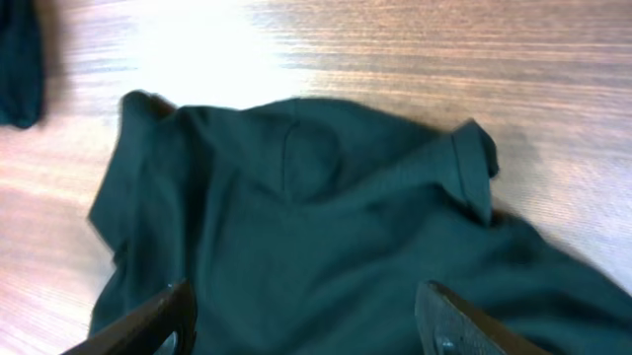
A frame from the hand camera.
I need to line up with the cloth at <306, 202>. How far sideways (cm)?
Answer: 0.6 centimetres to the left to line up with the cloth at <306, 202>.
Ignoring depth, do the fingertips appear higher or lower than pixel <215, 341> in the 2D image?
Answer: The fingertips are higher in the 2D image.
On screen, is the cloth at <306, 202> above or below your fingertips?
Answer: In the camera image, the cloth at <306, 202> is above the fingertips.
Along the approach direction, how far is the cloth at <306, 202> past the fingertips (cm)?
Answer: 15.9 centimetres ahead.
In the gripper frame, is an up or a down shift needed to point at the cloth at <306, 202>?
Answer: In the tool frame, the vertical direction toward the cloth at <306, 202> is down.
